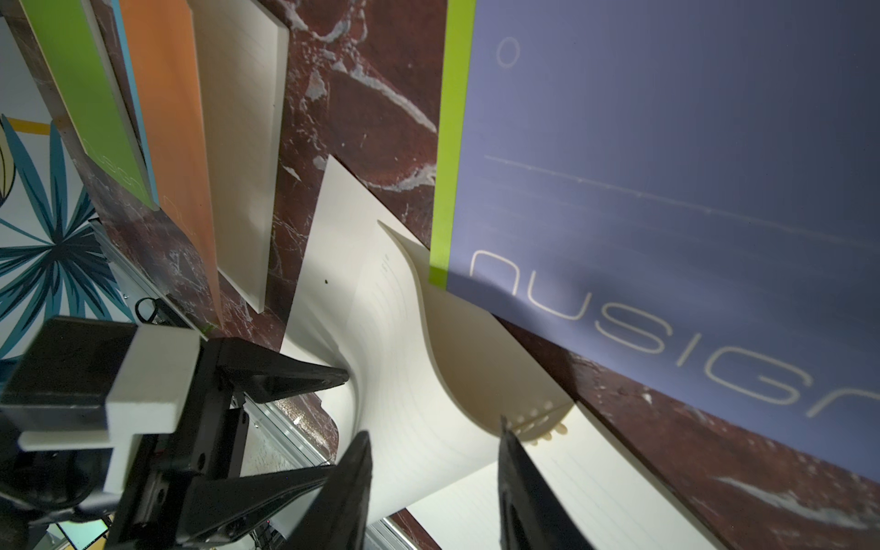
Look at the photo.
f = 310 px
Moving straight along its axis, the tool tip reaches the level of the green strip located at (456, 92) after 5.2 centimeters.
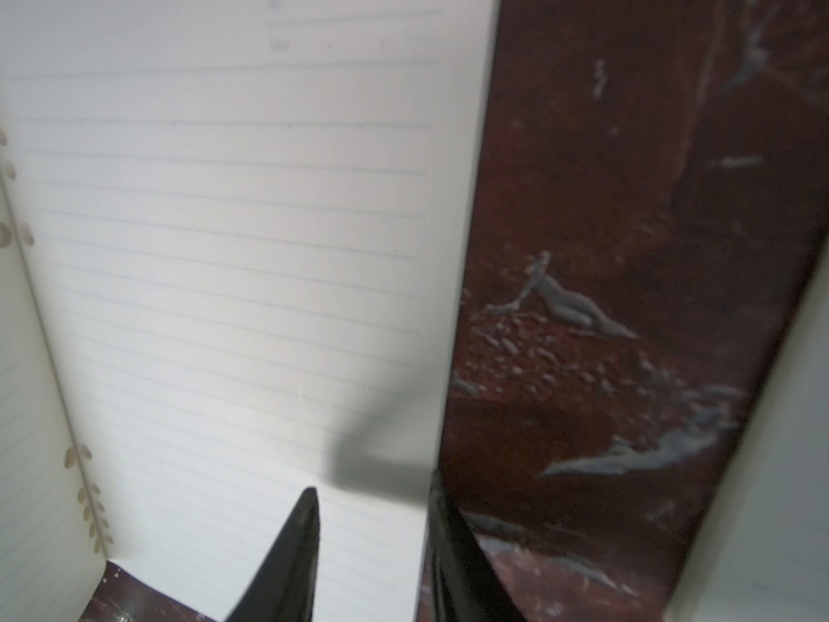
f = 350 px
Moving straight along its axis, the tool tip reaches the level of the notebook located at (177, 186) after 2.7 centimeters.
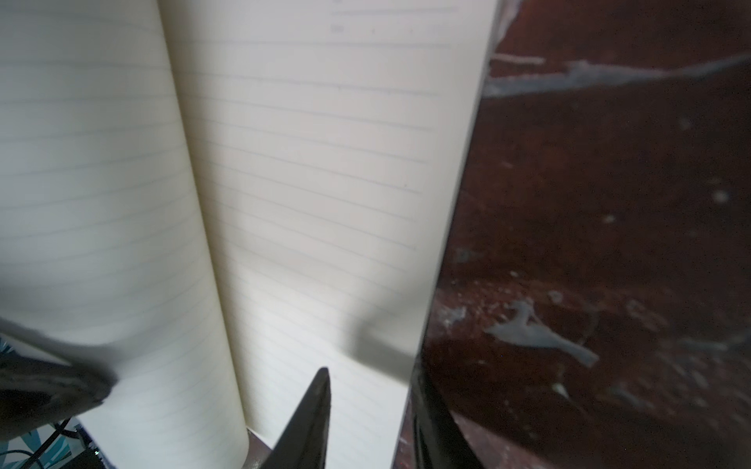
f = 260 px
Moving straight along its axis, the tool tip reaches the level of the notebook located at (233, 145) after 3.3 centimeters.
